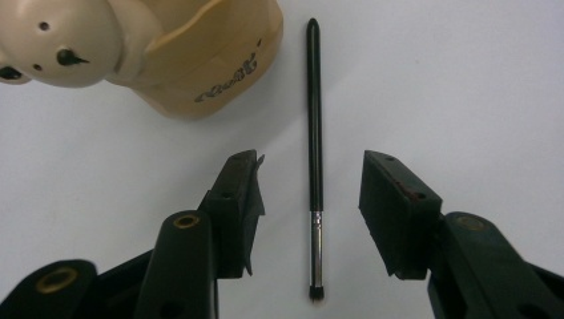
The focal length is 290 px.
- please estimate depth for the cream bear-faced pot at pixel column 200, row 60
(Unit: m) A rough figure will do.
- 0.10 metres
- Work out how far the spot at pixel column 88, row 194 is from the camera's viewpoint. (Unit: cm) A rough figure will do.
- 17 centimetres
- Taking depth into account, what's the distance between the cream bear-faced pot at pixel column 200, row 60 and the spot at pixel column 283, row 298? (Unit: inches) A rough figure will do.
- 5 inches
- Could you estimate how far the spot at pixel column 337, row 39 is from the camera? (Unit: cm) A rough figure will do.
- 15 centimetres
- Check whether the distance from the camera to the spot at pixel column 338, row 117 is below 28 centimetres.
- Yes
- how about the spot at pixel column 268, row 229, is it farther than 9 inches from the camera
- No
